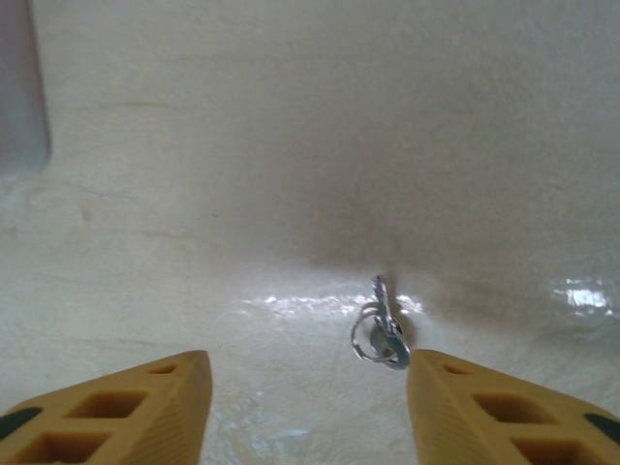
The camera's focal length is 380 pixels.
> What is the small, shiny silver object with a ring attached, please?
A key on a ring.
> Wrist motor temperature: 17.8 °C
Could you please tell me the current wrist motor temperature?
17.8 °C
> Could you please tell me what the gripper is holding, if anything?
Nothing; it is empty.
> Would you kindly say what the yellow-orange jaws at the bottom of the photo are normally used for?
Gripping and picking up objects.
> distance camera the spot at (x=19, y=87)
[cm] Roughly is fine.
14 cm
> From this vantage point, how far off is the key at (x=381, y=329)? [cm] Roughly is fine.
12 cm
